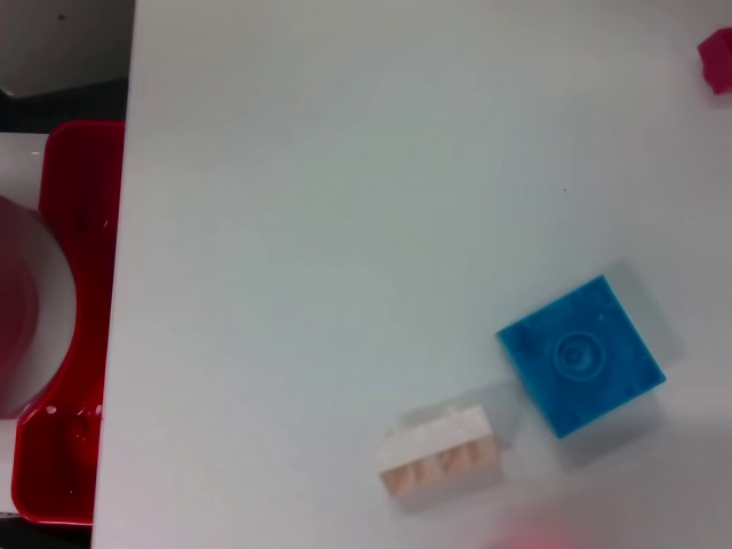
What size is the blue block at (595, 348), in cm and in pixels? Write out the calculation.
Physical span ≈ 3.2 cm
Endpoints: (526, 387), (633, 327)
Span in the image = √((633 − 526)² + (387 − 327)²) = 123 px
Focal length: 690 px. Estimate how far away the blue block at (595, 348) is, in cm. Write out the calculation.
Distance from the camera = focal length × physical span / span in the image = 690 × 3.2 / 123 = 18.0 cm
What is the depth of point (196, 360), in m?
0.195
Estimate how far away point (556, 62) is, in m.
0.202
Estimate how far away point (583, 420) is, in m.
0.180
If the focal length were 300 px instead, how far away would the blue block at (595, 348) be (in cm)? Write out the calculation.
Distance from the camera = focal length × physical span / span in the image = 300 × 3.2 / 123 = 7.8 cm
